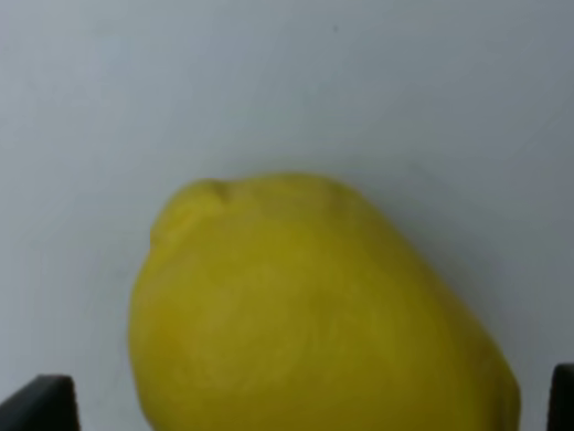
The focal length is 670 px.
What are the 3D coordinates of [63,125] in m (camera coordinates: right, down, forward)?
(-0.053, -0.021, 0.163)

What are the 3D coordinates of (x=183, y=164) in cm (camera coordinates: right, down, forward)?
(-2.6, -1.3, 16.7)

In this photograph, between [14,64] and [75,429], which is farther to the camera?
[14,64]

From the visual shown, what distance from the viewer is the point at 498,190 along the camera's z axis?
0.178 metres

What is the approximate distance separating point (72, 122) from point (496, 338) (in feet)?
0.412

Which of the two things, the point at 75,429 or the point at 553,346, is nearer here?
the point at 75,429

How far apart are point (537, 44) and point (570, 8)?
0.038 ft

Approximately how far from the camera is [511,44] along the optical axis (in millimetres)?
169

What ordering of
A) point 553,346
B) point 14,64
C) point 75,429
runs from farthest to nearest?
point 553,346, point 14,64, point 75,429

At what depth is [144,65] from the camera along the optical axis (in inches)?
6.35

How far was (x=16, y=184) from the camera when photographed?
16.4 cm

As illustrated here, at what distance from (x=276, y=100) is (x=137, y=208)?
0.044 metres

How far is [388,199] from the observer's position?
0.175 m

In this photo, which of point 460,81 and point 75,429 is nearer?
point 75,429

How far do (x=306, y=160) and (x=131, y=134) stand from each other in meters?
0.043

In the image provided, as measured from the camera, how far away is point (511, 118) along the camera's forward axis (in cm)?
17.4

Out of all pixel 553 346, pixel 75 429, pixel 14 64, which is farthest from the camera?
pixel 553 346

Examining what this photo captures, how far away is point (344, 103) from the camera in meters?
0.168

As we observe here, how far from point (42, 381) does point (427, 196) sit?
0.105m

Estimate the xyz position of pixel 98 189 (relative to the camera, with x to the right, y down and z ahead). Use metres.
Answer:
(-0.046, -0.006, 0.167)

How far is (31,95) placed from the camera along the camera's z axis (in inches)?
6.31

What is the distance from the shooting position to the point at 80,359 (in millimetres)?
175

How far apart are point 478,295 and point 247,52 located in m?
0.089
